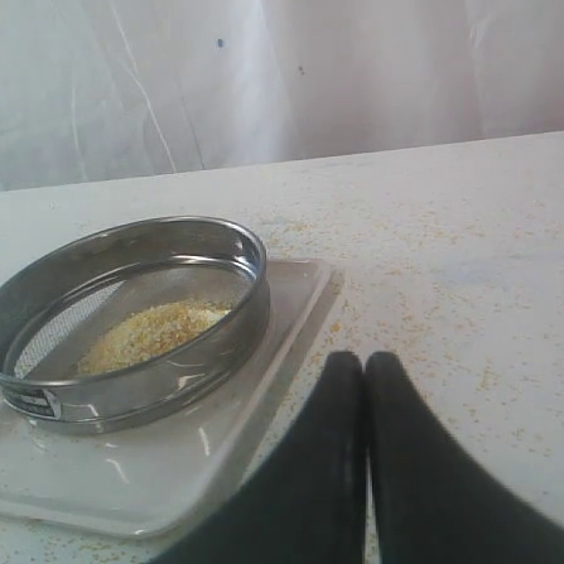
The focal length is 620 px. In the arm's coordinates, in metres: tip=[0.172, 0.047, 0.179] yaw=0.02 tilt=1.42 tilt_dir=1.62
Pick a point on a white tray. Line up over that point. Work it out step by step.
White tray: at (131, 482)
Going straight down, the gripper lands: below the picture
Offset right in the picture ≈ -0.156 m
Offset up in the picture ≈ 0.154 m
Picture right, in the arm's axes = (cos(yaw), sin(yaw)) = (cos(0.02), sin(0.02)) = (1.000, 0.020)
Picture up, in the arm's axes = (-sin(yaw), cos(yaw)) = (-0.020, 1.000)
Move = offset right × picture right + offset up × picture up = -0.156 × (1.000, 0.020) + 0.154 × (-0.020, 1.000) = (-0.159, 0.151) m
New position = tip + move = (0.172, 0.047) + (-0.159, 0.151) = (0.013, 0.198) m
Distance to move = √((-0.159)² + 0.151²) = 0.219 m
Lined up before the move (within 0.02 m)? 0.219 ≥ 0.02, so no
